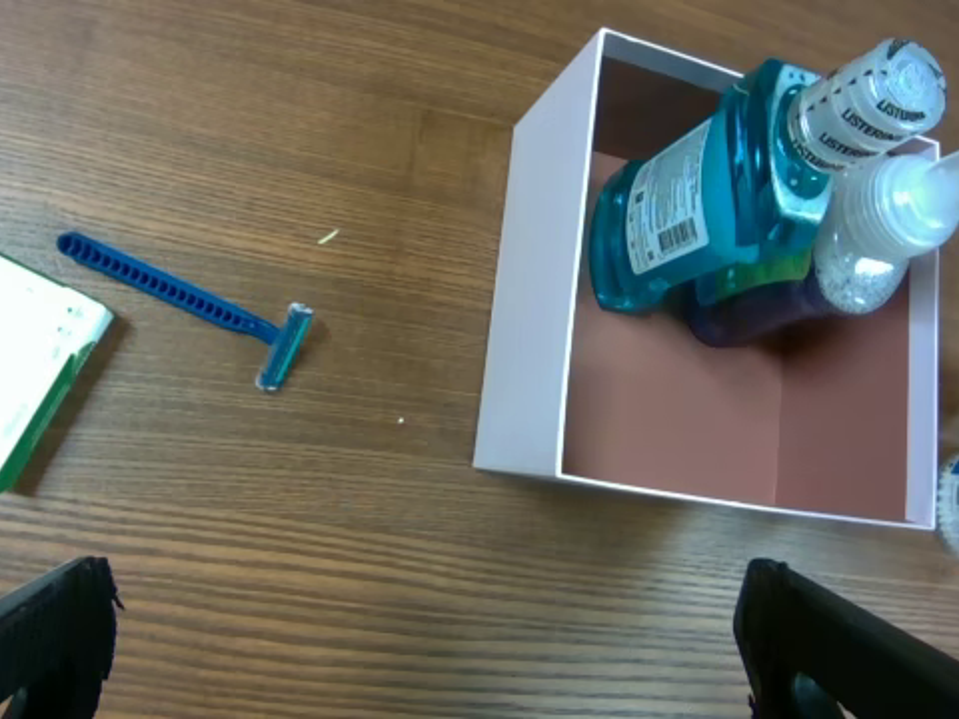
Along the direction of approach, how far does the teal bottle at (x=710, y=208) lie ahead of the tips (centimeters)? About 19.1 cm.
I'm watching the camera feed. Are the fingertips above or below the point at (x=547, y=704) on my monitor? Above.
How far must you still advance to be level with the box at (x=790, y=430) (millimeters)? About 248 mm.
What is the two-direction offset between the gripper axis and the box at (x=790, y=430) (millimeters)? 210 mm right, 128 mm down.
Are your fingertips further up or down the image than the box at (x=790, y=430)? Down.
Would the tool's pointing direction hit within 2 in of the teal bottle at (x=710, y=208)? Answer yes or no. No.
